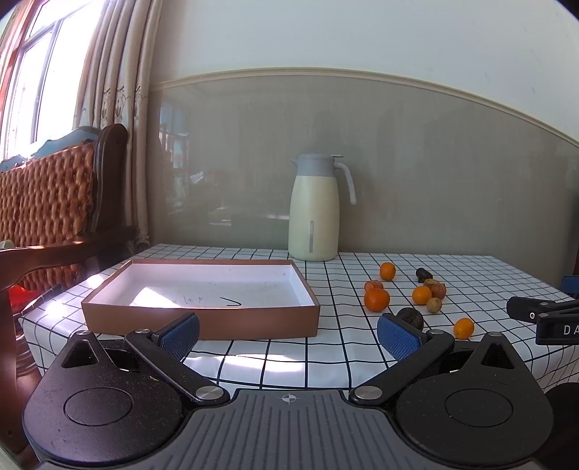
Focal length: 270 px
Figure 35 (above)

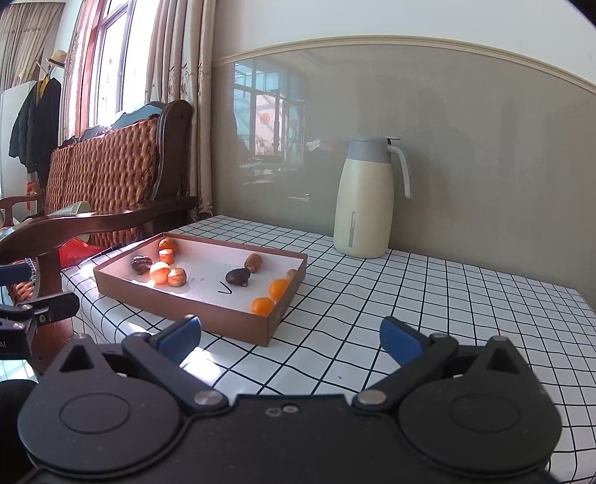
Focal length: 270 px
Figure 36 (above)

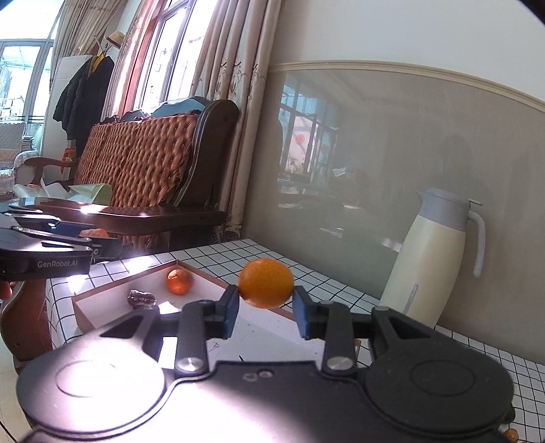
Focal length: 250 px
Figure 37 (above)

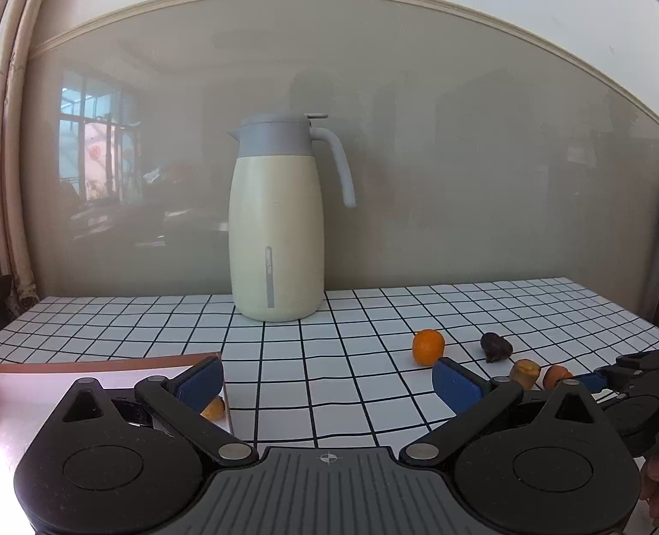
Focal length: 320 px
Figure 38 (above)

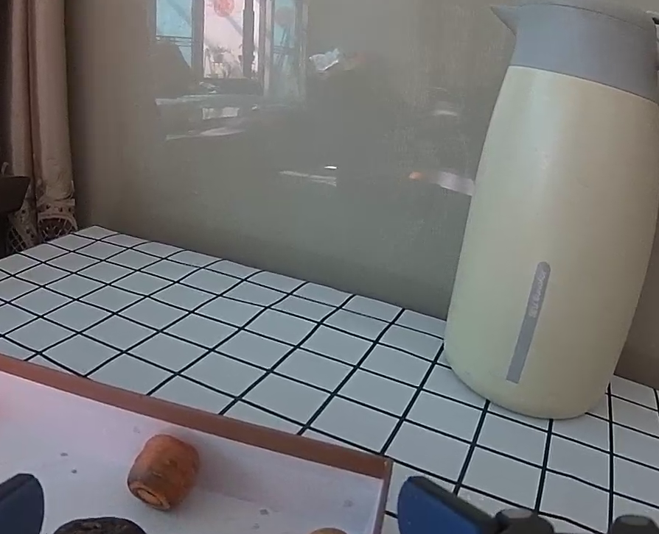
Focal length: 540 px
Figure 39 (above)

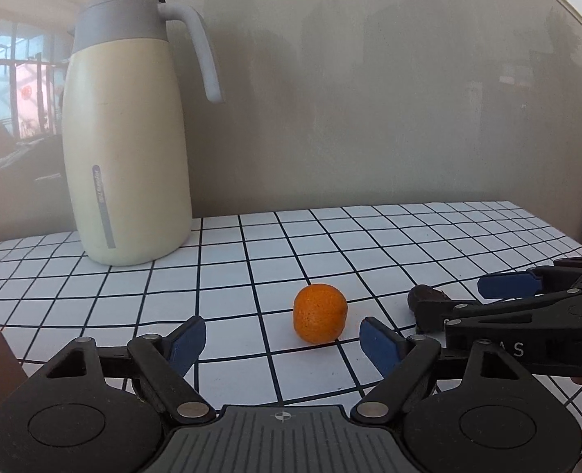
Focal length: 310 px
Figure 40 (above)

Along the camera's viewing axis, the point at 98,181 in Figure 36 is 97.0 cm out.
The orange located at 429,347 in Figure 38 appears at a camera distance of 30.9 cm.
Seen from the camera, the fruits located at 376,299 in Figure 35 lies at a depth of 41.1 cm.
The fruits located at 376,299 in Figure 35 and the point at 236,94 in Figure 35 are 71.8 cm apart.
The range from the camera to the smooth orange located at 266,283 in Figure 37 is 13.9 cm.
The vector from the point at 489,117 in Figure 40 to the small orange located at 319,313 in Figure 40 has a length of 51.3 cm.
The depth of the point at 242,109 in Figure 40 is 36.9 cm.
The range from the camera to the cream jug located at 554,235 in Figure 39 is 30.9 cm.
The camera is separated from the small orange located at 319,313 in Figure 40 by 18.0 cm.
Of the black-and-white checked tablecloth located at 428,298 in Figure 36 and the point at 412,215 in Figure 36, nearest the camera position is the black-and-white checked tablecloth located at 428,298 in Figure 36.
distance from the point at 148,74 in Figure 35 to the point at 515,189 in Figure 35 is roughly 138.0 cm
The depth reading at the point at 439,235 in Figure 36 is 63.7 cm.
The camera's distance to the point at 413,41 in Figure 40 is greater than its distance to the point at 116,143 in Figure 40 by 14.3 cm.
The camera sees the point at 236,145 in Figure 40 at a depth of 38.7 cm.
